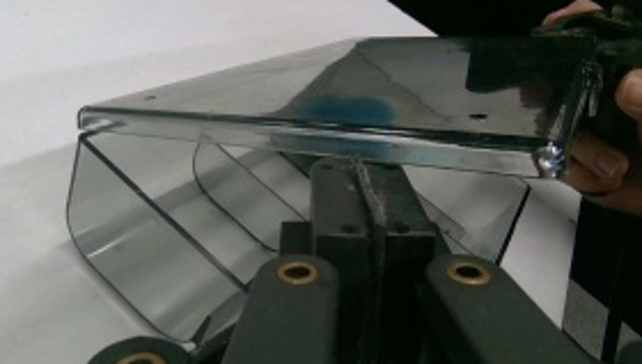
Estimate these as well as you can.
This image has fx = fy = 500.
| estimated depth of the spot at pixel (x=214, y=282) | 131 millimeters |
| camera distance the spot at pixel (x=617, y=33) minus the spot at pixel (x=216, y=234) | 87 millimeters |
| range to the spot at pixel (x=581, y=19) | 299 millimeters |
